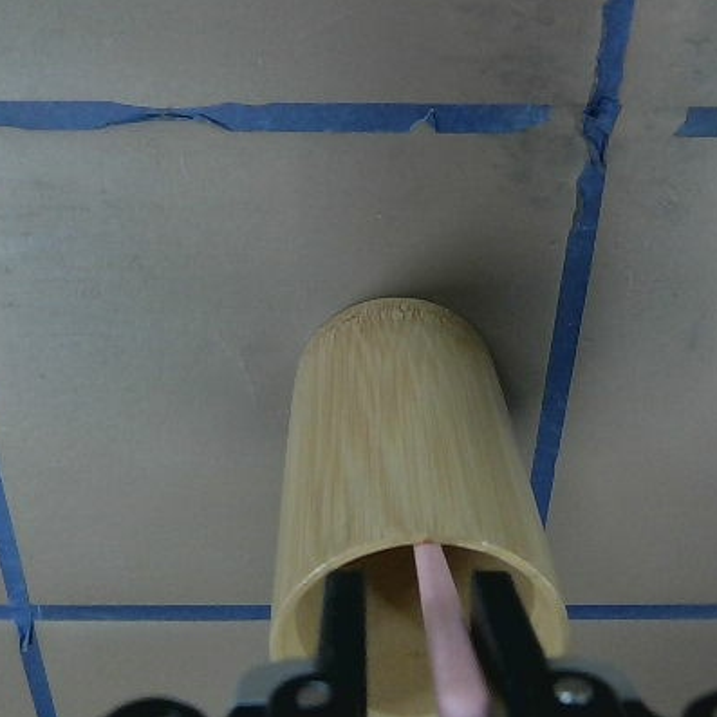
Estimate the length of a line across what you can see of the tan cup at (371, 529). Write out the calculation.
True span ≈ 7.5 cm
Edges: (276, 556), (529, 487)
Span in the image = √((529 - 276)² + (556 - 487)²) = 262 px
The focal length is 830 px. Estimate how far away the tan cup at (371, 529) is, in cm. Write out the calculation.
Depth = focal length × true span / span in the image = 830 × 7.5 / 262 = 23.8 cm
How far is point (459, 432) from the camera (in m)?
0.244
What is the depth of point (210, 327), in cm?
32.0
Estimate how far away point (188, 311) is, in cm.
31.6
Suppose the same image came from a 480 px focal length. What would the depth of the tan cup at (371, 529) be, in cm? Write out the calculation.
Depth = focal length × true span / span in the image = 480 × 7.5 / 262 = 13.7 cm
